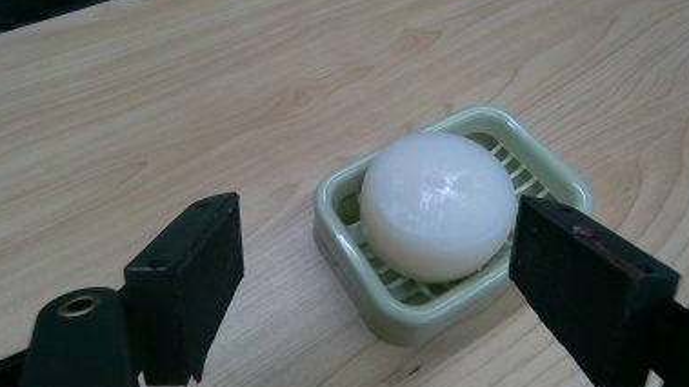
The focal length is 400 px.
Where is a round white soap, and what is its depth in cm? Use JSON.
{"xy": [439, 202], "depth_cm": 15.9}
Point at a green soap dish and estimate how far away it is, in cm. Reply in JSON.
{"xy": [409, 309], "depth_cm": 15.9}
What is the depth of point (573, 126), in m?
0.25
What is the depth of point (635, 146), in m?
0.24
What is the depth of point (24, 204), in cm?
21.7
